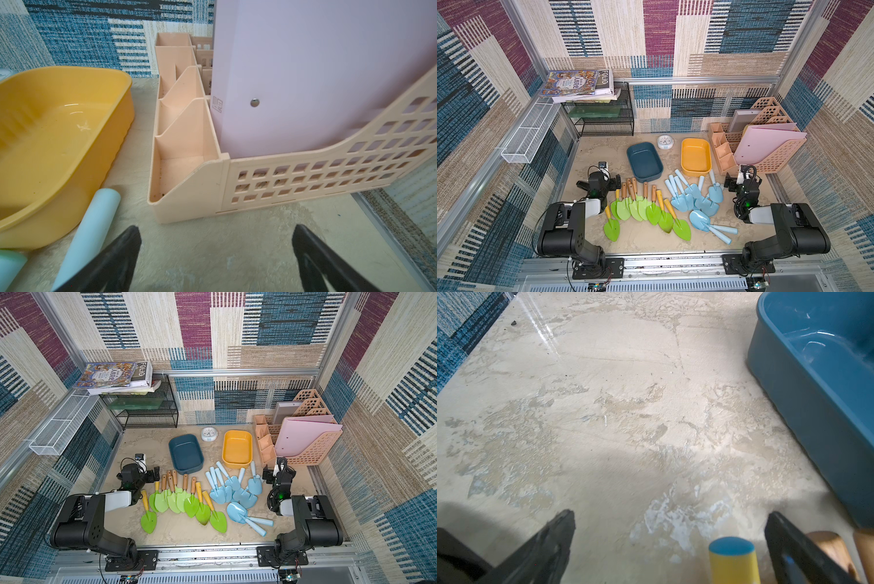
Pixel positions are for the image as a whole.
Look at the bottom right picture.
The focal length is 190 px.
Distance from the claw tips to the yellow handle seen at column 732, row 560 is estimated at 3.5 cm.
